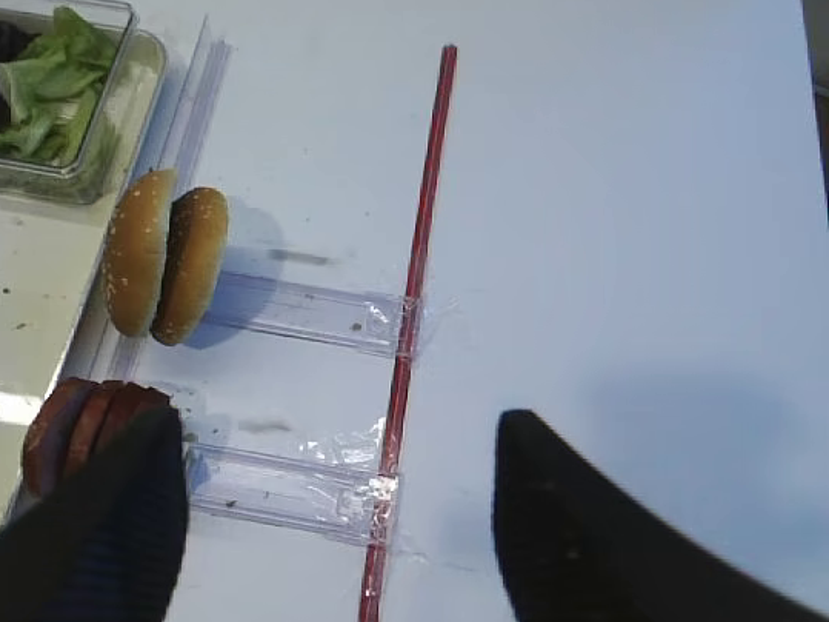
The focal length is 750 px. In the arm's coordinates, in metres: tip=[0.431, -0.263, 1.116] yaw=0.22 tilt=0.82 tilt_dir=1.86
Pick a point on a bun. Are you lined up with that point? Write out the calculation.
Bun: pixel (199, 216)
Spot straight below the gripper: (374, 571)
Gap right in the picture ≈ -0.092 m
Gap up in the picture ≈ 0.172 m
Picture right, in the arm's axes = (cos(yaw), sin(yaw)) = (cos(0.22), sin(0.22)) = (0.976, 0.218)
Picture up, in the arm's axes = (-sin(yaw), cos(yaw)) = (-0.218, 0.976)
Move = gap right * picture right + gap up * picture up = -0.092 * (0.976, 0.218) + 0.172 * (-0.218, 0.976) = (-0.127, 0.148) m
New position = tip + move = (0.431, -0.263) + (-0.127, 0.148) = (0.304, -0.115) m
Distance to move = sqrt((-0.127)^2 + 0.148^2) = 0.195 m
Lined up (within 0.02 m)? 0.195 >= 0.02, so no
